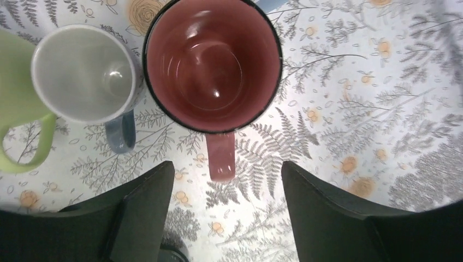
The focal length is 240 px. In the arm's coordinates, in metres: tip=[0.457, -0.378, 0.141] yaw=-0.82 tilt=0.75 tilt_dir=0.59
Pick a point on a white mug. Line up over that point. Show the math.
White mug: at (85, 70)
Going straight down, the gripper lands at: (226, 158)
Offset right in the image ≈ -0.115 m
Offset up in the image ≈ 0.065 m
Image right, in the arm's axes = (cos(yaw), sin(yaw)) = (cos(-0.82), sin(-0.82)) = (0.682, -0.731)
Image up, in the arm's axes = (-sin(yaw), cos(yaw)) = (0.731, 0.682)
Move = offset right × image right + offset up × image up = -0.115 × (0.682, -0.731) + 0.065 × (0.731, 0.682) = (-0.031, 0.128) m
Goal = tip + move = (0.457, -0.378) + (-0.031, 0.128) = (0.426, -0.250) m
Length of the move = √((-0.031)² + 0.128²) = 0.132 m
Lined up already (within 0.02 m)? 0.132 ≥ 0.02, so no
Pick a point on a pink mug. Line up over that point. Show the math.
Pink mug: at (213, 57)
Going straight down, the gripper lands at: (226, 158)
Offset right in the image ≈ -0.002 m
Offset up in the image ≈ 0.086 m
Image right, in the arm's axes = (cos(yaw), sin(yaw)) = (cos(-0.82), sin(-0.82)) = (0.682, -0.731)
Image up, in the arm's axes = (-sin(yaw), cos(yaw)) = (0.731, 0.682)
Move = offset right × image right + offset up × image up = -0.002 × (0.682, -0.731) + 0.086 × (0.731, 0.682) = (0.062, 0.060) m
Goal = tip + move = (0.457, -0.378) + (0.062, 0.060) = (0.519, -0.318) m
Length of the move = √(0.062² + 0.060²) = 0.086 m
Lined up already (within 0.02 m)? 0.086 ≥ 0.02, so no
